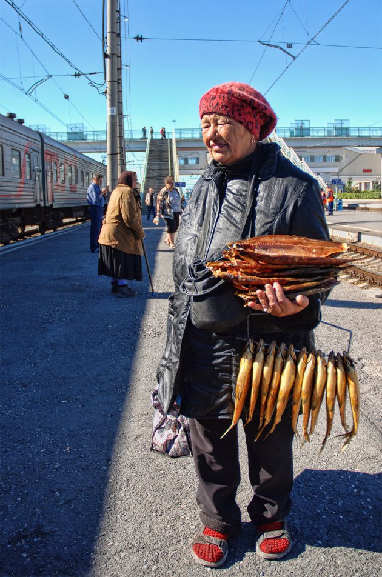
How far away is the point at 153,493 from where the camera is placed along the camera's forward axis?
278cm

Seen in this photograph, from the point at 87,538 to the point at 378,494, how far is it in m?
1.55

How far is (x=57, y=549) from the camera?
233 centimetres

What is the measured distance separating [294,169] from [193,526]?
70.5 inches

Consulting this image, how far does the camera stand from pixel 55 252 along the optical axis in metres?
13.3

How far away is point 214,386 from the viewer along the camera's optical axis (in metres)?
2.10

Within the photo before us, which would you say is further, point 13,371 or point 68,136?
point 68,136

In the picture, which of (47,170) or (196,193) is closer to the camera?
(196,193)

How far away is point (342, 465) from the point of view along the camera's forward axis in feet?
9.95

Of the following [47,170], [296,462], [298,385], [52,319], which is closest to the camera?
[298,385]

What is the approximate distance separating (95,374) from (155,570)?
2425 mm

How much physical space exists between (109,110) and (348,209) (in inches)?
1335

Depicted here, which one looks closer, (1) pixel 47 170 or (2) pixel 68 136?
(1) pixel 47 170

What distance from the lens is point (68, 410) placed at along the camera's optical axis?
3787mm

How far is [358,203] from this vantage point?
165 ft

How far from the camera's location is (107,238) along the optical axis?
7.28 metres

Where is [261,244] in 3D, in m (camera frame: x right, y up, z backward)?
(0.25, 0.16, -1.81)

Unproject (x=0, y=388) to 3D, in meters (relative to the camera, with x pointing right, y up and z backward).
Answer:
(-1.59, -0.84, -4.18)

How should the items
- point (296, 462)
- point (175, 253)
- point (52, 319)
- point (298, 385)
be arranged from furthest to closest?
point (52, 319)
point (296, 462)
point (175, 253)
point (298, 385)

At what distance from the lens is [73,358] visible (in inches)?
193

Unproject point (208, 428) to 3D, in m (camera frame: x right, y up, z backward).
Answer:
(0.08, -0.62, -2.20)

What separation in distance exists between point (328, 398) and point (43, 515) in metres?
1.63

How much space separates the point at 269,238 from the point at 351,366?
2.02 ft
